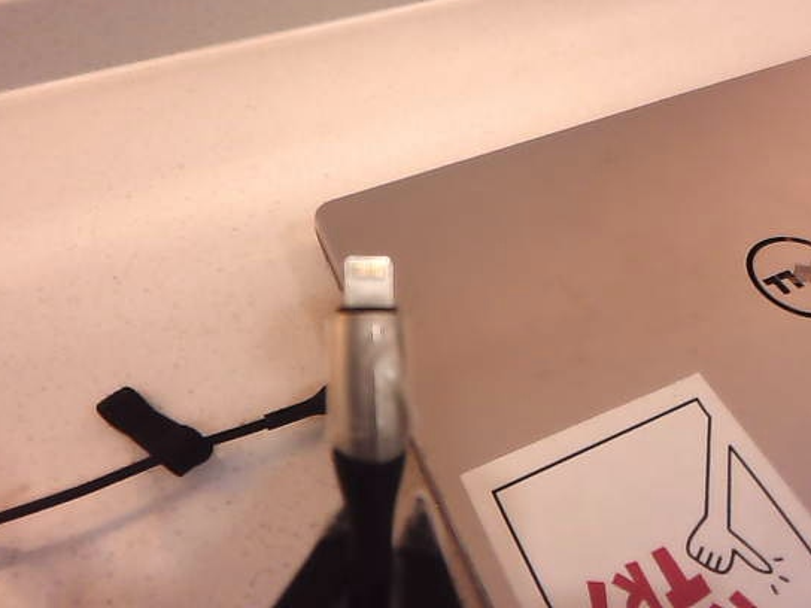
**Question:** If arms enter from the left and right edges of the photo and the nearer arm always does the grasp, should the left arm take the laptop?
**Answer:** no

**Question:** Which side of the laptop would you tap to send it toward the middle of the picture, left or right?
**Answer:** right

